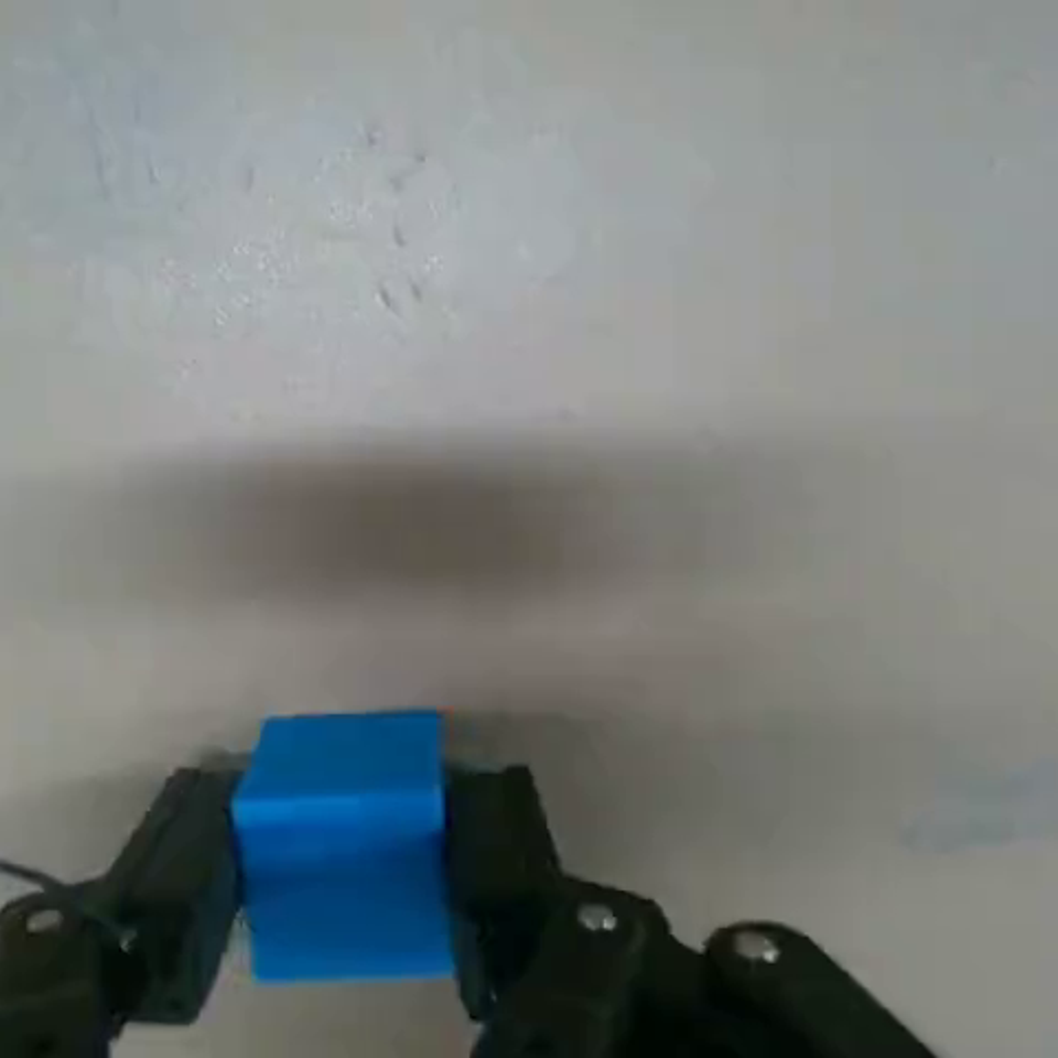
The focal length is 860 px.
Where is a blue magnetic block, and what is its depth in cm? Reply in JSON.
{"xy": [340, 843], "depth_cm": 13.2}
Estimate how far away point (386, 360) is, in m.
0.160
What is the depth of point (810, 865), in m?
0.179
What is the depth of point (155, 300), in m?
0.158
